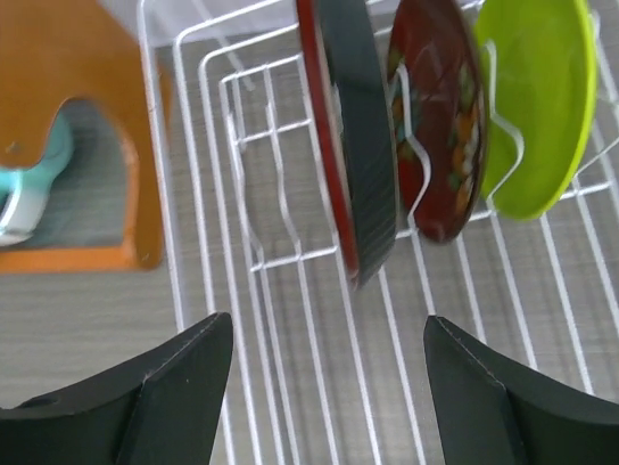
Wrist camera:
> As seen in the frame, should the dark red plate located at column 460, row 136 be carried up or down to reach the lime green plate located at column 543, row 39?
Up
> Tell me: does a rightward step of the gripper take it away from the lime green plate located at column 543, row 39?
No
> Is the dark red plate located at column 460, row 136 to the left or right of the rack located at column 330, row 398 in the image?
Right
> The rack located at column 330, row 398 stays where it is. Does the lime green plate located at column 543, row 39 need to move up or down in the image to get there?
Down
